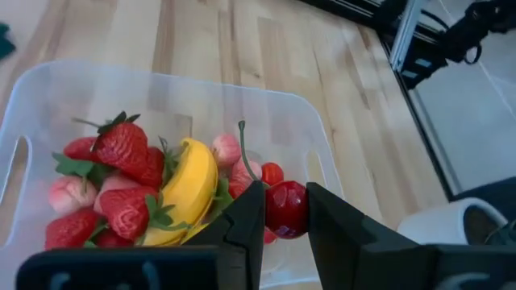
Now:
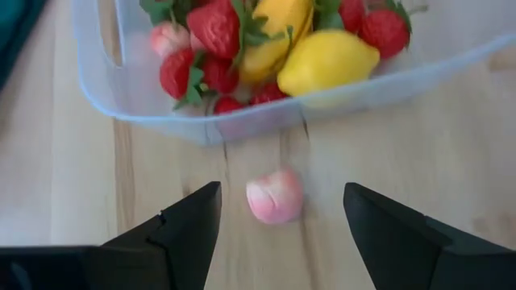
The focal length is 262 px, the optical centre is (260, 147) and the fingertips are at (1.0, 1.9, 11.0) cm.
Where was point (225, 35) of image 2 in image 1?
[133, 224]
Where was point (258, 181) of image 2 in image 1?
out of view
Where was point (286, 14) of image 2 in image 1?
[191, 203]
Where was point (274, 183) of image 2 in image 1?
out of view
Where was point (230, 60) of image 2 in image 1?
[131, 241]
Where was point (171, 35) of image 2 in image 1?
[76, 193]
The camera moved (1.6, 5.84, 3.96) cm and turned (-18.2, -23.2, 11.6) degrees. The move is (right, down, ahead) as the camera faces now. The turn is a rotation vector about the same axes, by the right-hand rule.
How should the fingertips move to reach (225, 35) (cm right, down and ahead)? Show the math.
Same point in image 1: (133, 224)
Lens distortion: small
Corrected for the turn = (133, 224) rotated by (18.2, 23.2, -11.6) degrees = (258, 146)
Parallax in y = 146 − 35 = 111 px
Pixels from centre = 146 − 147 = -1 px
Depth = (focal length × move down − pixels from centre × move ahead) / parallax = (262 × 5.84 − (-1) × 3.96) / 111 = (1530.08 − (-3.96)) / 111 = 1534.04 / 111 = 13.8 cm
Right of the camera = (x − centre x) × depth / focal length = (225 − 260) × 13.8 / 262 = -1.8 cm
Down from the camera = (y − centre y) × depth / focal length = (35 − 147) × 13.8 / 262 = -5.9 cm
From the fingertips = (right, down, depth) − fingertips = (-1.8, -5.9, 13.8) − (1.0, 1.9, 11.0) = (-2.8, -7.8, 2.8) cm
Between the fingers? no
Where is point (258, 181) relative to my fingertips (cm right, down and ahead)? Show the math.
Same point in image 1: out of view, so can't triangulate
Depth ≈ 16.2 cm
Right of the camera = (x − centre x) × depth / focal length = (258 − 260) × 16.2 / 262 = -0.1 cm
Down from the camera = (y − centre y) × depth / focal length = (181 − 147) × 16.2 / 262 = 2.1 cm
From the fingertips = (right, down, depth) − fingertips = (-0.1, 2.1, 16.2) − (1.0, 1.9, 11.0) = (-1.1, 0.2, 5.2) cm
Between the fingers? no
